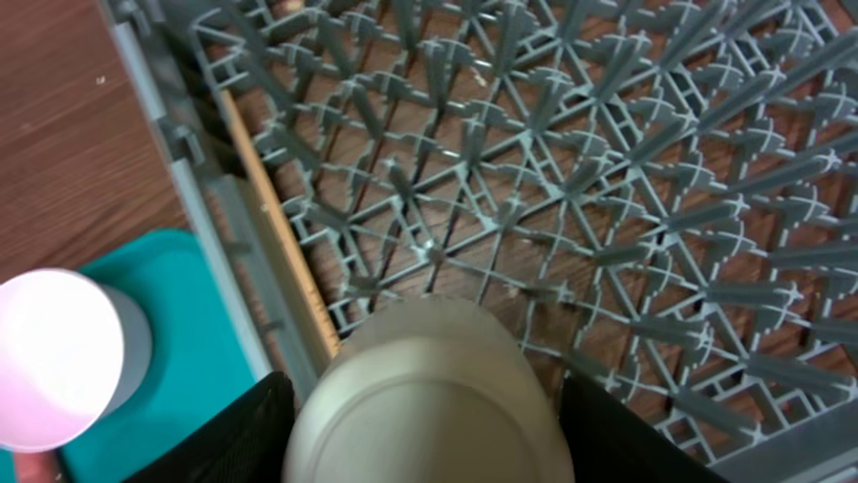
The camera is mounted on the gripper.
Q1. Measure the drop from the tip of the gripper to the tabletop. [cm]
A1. Approx. 23 centimetres

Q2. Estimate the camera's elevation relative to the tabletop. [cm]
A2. Approx. 33 centimetres

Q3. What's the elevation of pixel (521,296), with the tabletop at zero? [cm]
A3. Approx. 0 centimetres

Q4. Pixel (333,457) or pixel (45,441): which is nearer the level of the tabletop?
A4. Pixel (45,441)

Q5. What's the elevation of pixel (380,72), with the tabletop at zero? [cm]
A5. Approx. 2 centimetres

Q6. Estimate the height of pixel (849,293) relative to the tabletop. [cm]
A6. Approx. 2 centimetres

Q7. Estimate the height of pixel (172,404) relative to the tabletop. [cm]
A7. Approx. 0 centimetres

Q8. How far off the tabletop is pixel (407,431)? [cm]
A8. Approx. 25 centimetres

